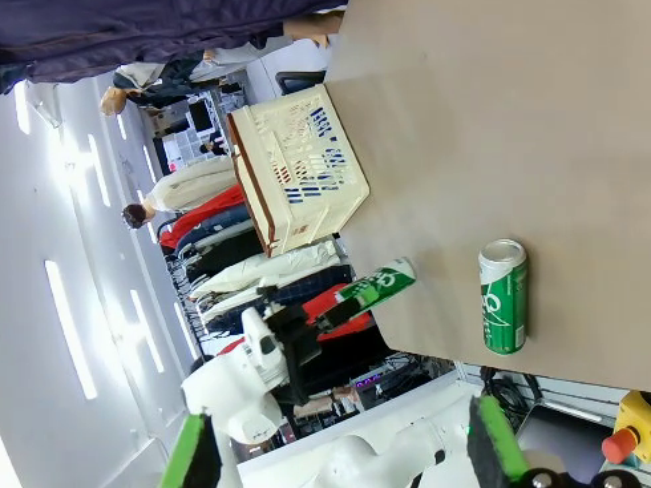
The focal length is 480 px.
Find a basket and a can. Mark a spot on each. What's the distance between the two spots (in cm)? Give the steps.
Basket: at (298, 172), depth ≈ 88.0 cm
Can: at (502, 258), depth ≈ 51.5 cm
Gap across the image ≈ 32.0 cm
Depth gap = 88.0 - 51.5 = 36.5 cm
Distance = √(gap across the image² + depth gap²) = √(32.0² + 36.5²) = 48.5 cm
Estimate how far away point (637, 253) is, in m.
0.34
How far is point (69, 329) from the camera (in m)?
3.19
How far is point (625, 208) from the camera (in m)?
0.34
